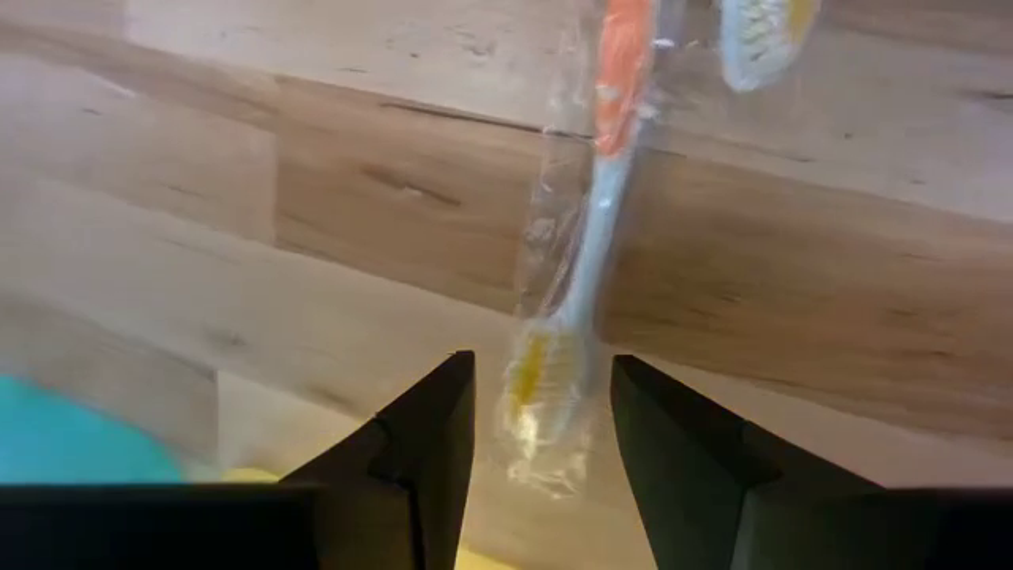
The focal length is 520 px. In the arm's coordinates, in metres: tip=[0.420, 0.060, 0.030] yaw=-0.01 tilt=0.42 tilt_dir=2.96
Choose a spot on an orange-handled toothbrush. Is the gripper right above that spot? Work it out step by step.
Orange-handled toothbrush: at (586, 254)
Going straight down, the gripper lands at: (572, 361)
Error right in the image ≈ 0.002 m
Error up in the image ≈ 0.024 m
Image right, in the arm's axes = (cos(yaw), sin(yaw)) = (cos(-0.01), sin(-0.01)) = (1.000, -0.010)
Image up, in the arm's axes = (-sin(yaw), cos(yaw)) = (0.010, 1.000)
Move = error right · image right + error up · image up = 0.002 · (1.000, -0.010) + 0.024 · (0.010, 1.000) = (0.002, 0.024) m
Target = tip + move = (0.420, 0.060) + (0.002, 0.024) = (0.422, 0.084) m
Distance to move = √(0.002² + 0.024²) = 0.024 m
Lined up (within 0.02 m)? 0.024 ≥ 0.02, so no
